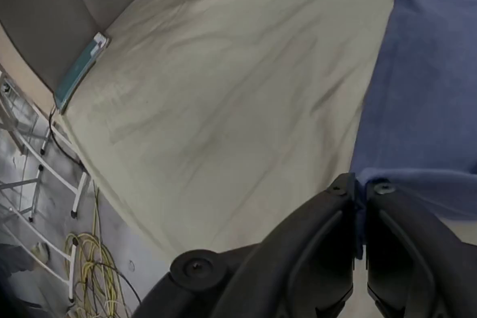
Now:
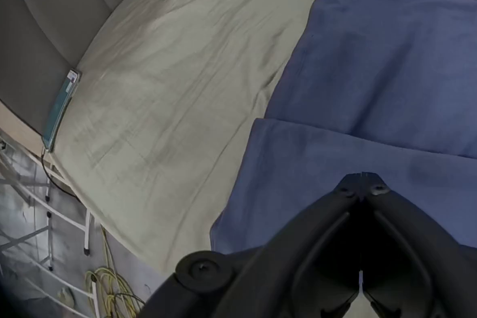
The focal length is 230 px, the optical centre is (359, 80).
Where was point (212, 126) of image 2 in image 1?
[270, 124]
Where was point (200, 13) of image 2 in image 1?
[257, 3]
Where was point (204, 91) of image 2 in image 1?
[261, 86]
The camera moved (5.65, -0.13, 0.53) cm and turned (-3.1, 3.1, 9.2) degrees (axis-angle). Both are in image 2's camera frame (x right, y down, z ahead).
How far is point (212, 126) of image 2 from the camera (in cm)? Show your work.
Match in image 1: (270, 124)
Lens distortion: too large to triangulate
Estimated depth ≈ 19.1 cm
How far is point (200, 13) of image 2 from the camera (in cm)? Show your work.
Match in image 1: (257, 3)
Lens distortion: too large to triangulate
Estimated depth ≈ 28.3 cm
